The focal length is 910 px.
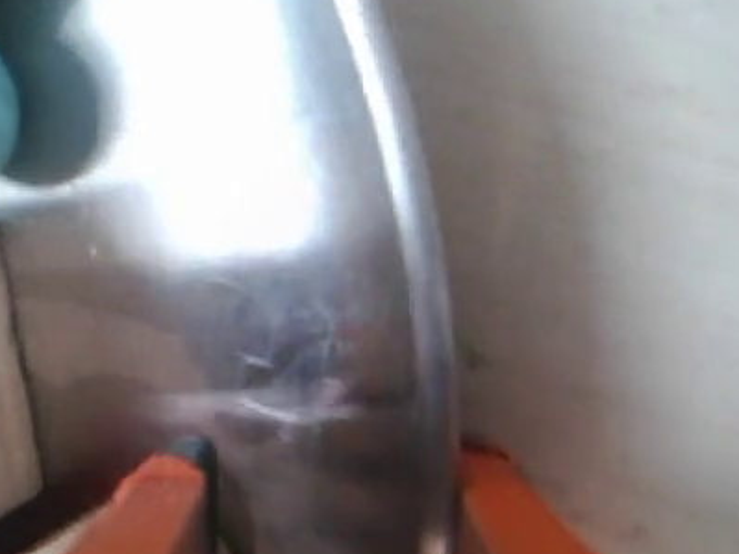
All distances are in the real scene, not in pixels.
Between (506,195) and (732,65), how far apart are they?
1.13 inches

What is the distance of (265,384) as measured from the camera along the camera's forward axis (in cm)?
13.3

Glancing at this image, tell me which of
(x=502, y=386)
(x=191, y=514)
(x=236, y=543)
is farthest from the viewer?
(x=236, y=543)

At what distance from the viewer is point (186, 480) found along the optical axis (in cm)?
10.1

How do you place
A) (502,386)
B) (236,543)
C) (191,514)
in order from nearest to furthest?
(191,514) < (502,386) < (236,543)

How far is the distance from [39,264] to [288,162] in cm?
5.3

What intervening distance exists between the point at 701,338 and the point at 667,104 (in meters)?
0.027

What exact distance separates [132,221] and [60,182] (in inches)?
0.58

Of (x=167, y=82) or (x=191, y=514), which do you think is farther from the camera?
(x=167, y=82)

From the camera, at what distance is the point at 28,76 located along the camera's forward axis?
0.139 meters

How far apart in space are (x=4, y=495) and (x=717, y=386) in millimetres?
109

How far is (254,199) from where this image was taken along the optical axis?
0.127 meters

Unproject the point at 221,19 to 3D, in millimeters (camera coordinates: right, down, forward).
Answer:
(-20, -34, 121)

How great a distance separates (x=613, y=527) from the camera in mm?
119

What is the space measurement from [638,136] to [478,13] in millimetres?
24

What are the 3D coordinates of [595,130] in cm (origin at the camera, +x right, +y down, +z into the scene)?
(2.6, -1.7, 10.7)

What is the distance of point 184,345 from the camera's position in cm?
14.0

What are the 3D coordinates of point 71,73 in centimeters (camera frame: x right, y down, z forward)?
(-4.5, -3.1, 13.6)

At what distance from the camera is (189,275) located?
5.37 inches

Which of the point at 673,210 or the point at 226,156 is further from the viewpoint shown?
the point at 226,156

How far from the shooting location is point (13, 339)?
0.152 metres

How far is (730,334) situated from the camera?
106 mm

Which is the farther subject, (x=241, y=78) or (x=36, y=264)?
(x=36, y=264)
